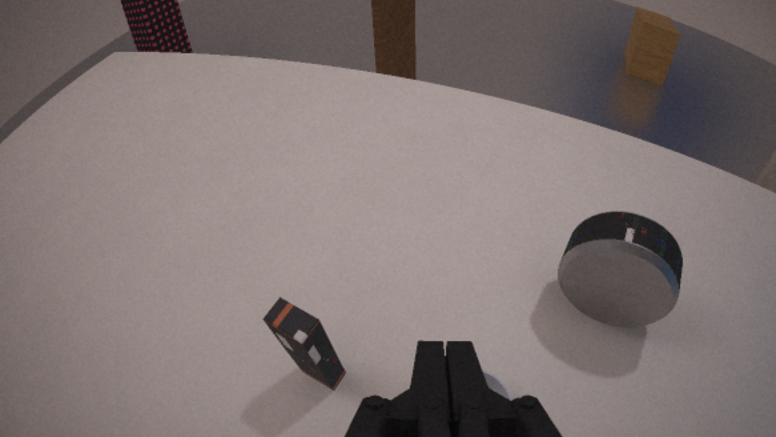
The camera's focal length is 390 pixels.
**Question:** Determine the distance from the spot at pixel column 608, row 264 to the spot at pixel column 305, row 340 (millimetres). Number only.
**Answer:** 176

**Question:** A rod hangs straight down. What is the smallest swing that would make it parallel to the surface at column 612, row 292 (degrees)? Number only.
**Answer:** 0

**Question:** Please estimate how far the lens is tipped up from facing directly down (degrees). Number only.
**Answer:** 42

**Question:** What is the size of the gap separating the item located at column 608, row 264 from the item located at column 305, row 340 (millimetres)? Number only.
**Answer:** 151

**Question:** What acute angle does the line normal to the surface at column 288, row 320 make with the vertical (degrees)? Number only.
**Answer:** 0

